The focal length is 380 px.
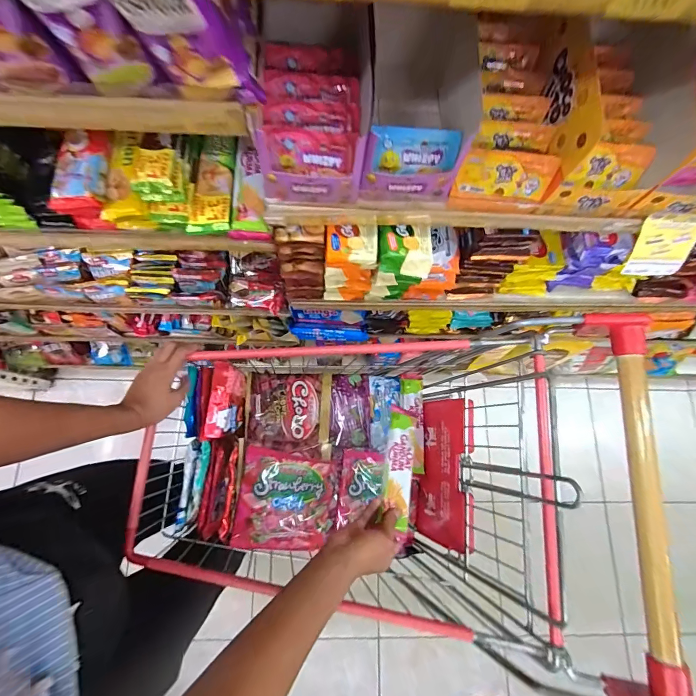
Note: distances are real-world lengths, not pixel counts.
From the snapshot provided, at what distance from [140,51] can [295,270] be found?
0.332 m

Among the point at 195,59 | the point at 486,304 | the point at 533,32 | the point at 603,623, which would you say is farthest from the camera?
the point at 603,623

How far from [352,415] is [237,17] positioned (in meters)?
0.629

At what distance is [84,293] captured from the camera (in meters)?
0.694

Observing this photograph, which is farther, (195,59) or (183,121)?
(183,121)

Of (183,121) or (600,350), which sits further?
(600,350)

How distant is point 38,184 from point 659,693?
0.904m

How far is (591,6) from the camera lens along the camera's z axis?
9.57 inches

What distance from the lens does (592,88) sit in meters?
0.378

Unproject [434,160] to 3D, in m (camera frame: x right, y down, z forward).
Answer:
(0.099, -0.217, 0.431)

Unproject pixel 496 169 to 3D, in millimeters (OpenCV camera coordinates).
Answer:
(169, -204, 427)

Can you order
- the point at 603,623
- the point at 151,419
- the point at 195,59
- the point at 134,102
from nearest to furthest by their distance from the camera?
1. the point at 195,59
2. the point at 134,102
3. the point at 151,419
4. the point at 603,623

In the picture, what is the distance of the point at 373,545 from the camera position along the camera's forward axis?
1.638 ft

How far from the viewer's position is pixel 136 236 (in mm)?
518

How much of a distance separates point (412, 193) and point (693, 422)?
1744 millimetres

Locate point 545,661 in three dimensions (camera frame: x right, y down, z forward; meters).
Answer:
(0.232, 0.368, 0.447)

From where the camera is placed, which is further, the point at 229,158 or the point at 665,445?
the point at 665,445

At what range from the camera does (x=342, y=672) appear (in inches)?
46.81

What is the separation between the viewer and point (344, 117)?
42.4 cm

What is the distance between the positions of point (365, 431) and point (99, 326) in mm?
730

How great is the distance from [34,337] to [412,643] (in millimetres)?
1462

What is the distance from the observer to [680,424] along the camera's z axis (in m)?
1.503

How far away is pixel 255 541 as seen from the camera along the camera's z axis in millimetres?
665
